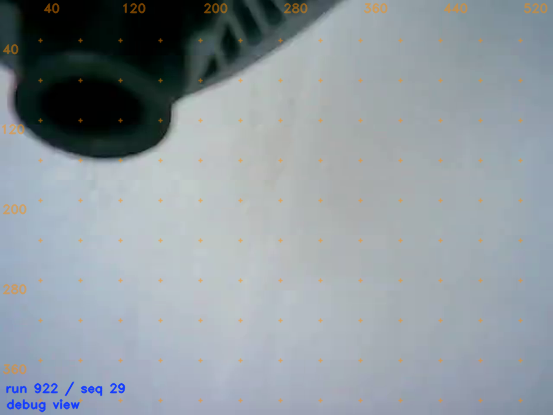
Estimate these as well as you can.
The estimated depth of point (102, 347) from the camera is 27.0cm.
